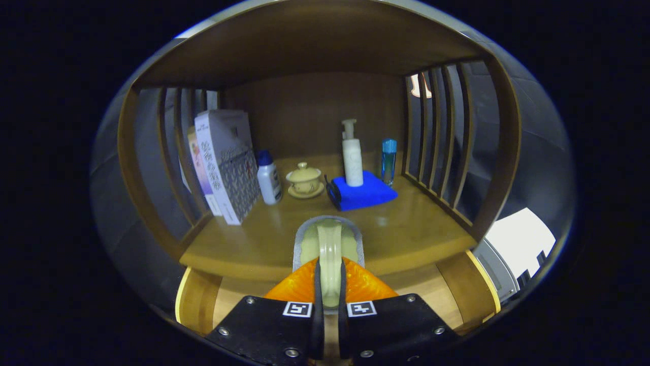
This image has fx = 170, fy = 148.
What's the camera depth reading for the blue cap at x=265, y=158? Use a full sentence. The blue cap at x=265, y=158 has a depth from the camera of 0.319 m.
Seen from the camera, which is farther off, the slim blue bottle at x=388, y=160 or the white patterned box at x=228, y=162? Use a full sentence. Comparing the slim blue bottle at x=388, y=160 with the white patterned box at x=228, y=162, the object at greater depth is the slim blue bottle.
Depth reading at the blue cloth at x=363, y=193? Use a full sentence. The estimated depth of the blue cloth at x=363, y=193 from the camera is 0.353 m.
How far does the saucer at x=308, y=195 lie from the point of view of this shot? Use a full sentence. The saucer at x=308, y=195 lies at roughly 0.372 m from the camera.
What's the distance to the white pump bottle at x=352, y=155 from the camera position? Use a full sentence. Looking through the camera, the white pump bottle at x=352, y=155 is about 0.372 m away.
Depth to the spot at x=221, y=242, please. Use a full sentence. In this image, the depth of the spot at x=221, y=242 is roughly 0.243 m.
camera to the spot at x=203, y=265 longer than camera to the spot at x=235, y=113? No
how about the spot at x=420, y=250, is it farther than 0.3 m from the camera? No
